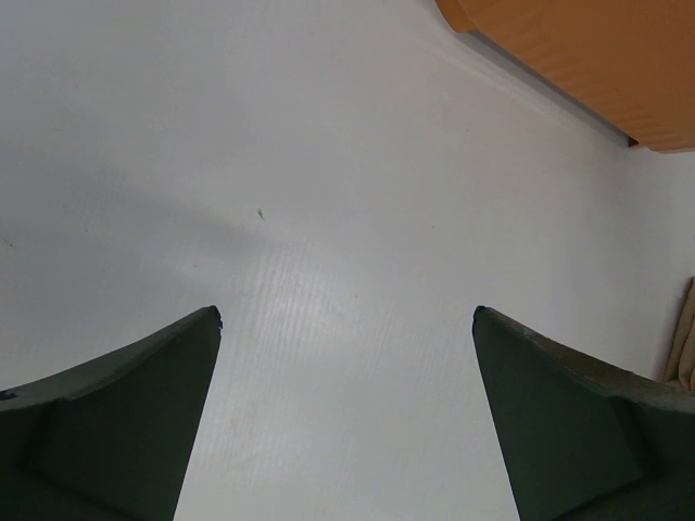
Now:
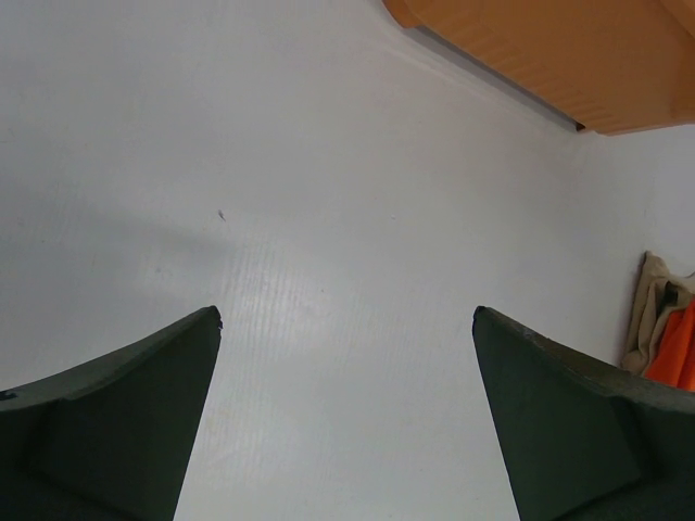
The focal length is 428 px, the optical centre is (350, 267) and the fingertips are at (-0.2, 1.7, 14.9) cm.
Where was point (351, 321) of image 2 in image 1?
[382, 329]
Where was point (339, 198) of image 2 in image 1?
[378, 202]
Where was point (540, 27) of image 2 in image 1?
[604, 36]
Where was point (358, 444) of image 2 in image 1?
[381, 453]
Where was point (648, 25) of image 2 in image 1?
out of view
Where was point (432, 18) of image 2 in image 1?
[488, 24]
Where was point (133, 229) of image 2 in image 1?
[172, 222]
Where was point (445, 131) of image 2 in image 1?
[493, 140]
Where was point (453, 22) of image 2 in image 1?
[510, 27]
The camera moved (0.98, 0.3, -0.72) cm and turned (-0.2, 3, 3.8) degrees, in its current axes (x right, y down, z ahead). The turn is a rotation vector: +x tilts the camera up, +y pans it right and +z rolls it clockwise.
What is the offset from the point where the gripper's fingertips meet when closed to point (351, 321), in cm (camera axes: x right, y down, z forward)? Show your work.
Match in image 1: (382, 329)
Lens distortion: small
With the camera's turn undone = (382, 329) rotated by (0.2, -3, -3.8) degrees = (364, 326)
Shift in x = 364 - 351 = 13 px
Pixels from centre = 364 - 350 = 14 px
Depth = (focal length * move right - pixels from centre * move ahead) / shift = (428 * 0.98 - 14 * (-0.72)) / 13 = (419.44 - (-10.08)) / 13 = 429.52 / 13 = 33.0 cm
Right of the camera = (x - centre x) * depth / focal length = (351 - 350) * 33.0 / 428 = 0.1 cm
Down from the camera = (y - centre y) * depth / focal length = (321 - 267) * 33.0 / 428 = 4.2 cm
Offset = (right, down, depth) - fingertips = (0.1, 4.2, 33.0) - (-0.2, 1.7, 14.9) = (0.3, 2.5, 18.1) cm
Is that point where the fingertips would close? no
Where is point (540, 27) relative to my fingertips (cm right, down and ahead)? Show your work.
Match in image 1: (604, 36)
Lens distortion: small
With the camera's turn undone = (604, 36) rotated by (0.2, -3, -3.8) degrees = (560, 25)
Shift in x = 560 - 540 = 20 px
Pixels from centre = 560 - 350 = 210 px
Depth = (focal length * move right - pixels from centre * move ahead) / shift = (428 * 0.98 - 210 * (-0.72)) / 20 = (419.44 - (-151.2)) / 20 = 570.64 / 20 = 28.5 cm
Right of the camera ~ 12.8 cm
Down from the camera ~ -16.2 cm
Offset = (right, down, depth) - fingertips = (12.8, -16.2, 28.5) - (-0.2, 1.7, 14.9) = (13.0, -17.9, 13.6) cm
Is that point where the fingertips would close? no
